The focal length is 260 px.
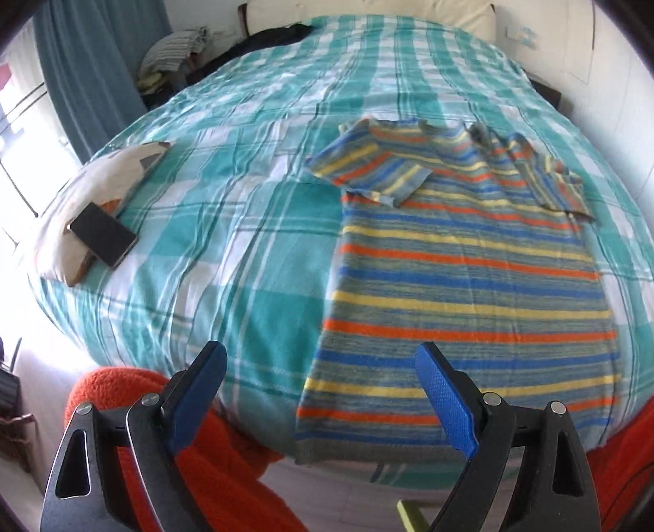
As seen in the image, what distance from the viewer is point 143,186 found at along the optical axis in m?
0.409

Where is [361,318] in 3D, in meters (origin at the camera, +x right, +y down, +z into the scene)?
(0.030, 0.045, 0.224)

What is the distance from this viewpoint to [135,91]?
1081mm

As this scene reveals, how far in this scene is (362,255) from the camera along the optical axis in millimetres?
260

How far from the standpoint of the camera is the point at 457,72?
713 mm

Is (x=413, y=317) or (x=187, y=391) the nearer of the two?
(x=187, y=391)

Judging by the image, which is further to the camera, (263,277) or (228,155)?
(228,155)

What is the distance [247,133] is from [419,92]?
39.3cm

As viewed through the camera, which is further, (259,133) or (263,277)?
(259,133)

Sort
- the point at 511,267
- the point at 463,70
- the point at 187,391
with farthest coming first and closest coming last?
the point at 463,70 > the point at 511,267 > the point at 187,391

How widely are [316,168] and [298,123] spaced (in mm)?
173

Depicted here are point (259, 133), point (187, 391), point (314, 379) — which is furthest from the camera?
point (259, 133)

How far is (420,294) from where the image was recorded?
9.07 inches

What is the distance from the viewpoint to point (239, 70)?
99.7 centimetres

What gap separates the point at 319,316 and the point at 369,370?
0.065 metres

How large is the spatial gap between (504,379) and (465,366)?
0.043 meters

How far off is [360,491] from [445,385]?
1.942 ft

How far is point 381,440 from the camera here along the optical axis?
0.182 meters

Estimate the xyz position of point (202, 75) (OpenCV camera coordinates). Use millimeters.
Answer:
(-859, -1355, 1328)

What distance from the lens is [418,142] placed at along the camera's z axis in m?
0.370

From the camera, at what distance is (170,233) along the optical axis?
1.037 ft

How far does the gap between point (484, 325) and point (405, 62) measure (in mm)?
1078

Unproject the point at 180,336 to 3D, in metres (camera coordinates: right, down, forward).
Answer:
(-0.146, 0.070, 0.226)
